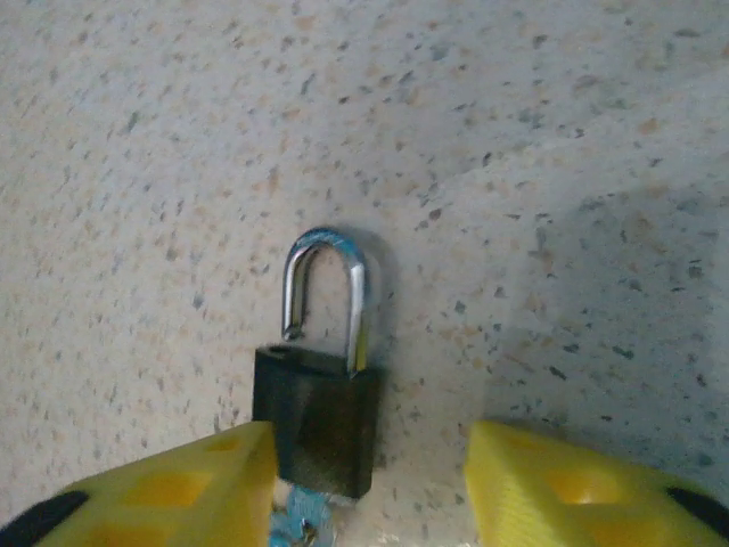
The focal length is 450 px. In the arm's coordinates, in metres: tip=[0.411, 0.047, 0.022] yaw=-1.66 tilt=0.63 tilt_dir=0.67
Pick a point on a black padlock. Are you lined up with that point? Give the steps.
Black padlock: at (319, 416)
Spot straight below the gripper: (380, 437)
Offset right in the image ~ -0.012 m
Offset up in the image ~ 0.004 m
Image right, in the arm's axes = (cos(yaw), sin(yaw)) = (cos(-1.66), sin(-1.66)) = (-0.089, -0.996)
Image up, in the arm's axes = (-sin(yaw), cos(yaw)) = (0.996, -0.089)
Move = offset right * image right + offset up * image up = -0.012 * (-0.089, -0.996) + 0.004 * (0.996, -0.089) = (0.005, 0.012) m
Goal = tip + move = (0.411, 0.047) + (0.005, 0.012) = (0.416, 0.059) m
Length of the move = sqrt(0.005**2 + 0.012**2) = 0.013 m
Lined up (within 0.02 m)? 0.013 < 0.02, so yes
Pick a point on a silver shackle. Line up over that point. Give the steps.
Silver shackle: at (330, 291)
Spot straight below the gripper: (380, 437)
Offset right in the image ~ -0.016 m
Offset up in the image ~ 0.031 m
Image right, in the arm's axes = (cos(yaw), sin(yaw)) = (cos(-1.66), sin(-1.66)) = (-0.089, -0.996)
Image up, in the arm's axes = (-sin(yaw), cos(yaw)) = (0.996, -0.089)
Move = offset right * image right + offset up * image up = -0.016 * (-0.089, -0.996) + 0.031 * (0.996, -0.089) = (0.032, 0.013) m
Goal = tip + move = (0.411, 0.047) + (0.032, 0.013) = (0.443, 0.060) m
Length of the move = sqrt(0.032**2 + 0.013**2) = 0.035 m
Already lined up (within 0.02 m)? 0.035 >= 0.02, so no
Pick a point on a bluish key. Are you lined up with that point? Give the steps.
Bluish key: at (299, 519)
Spot straight below the gripper: (380, 437)
Offset right in the image ~ -0.026 m
Offset up in the image ~ -0.026 m
Image right, in the arm's axes = (cos(yaw), sin(yaw)) = (cos(-1.66), sin(-1.66)) = (-0.089, -0.996)
Image up, in the arm's axes = (-sin(yaw), cos(yaw)) = (0.996, -0.089)
Move = offset right * image right + offset up * image up = -0.026 * (-0.089, -0.996) + (-0.026) * (0.996, -0.089) = (-0.024, 0.028) m
Goal = tip + move = (0.411, 0.047) + (-0.024, 0.028) = (0.387, 0.075) m
Length of the move = sqrt((-0.024)**2 + 0.028**2) = 0.037 m
Lined up (within 0.02 m)? 0.037 >= 0.02, so no
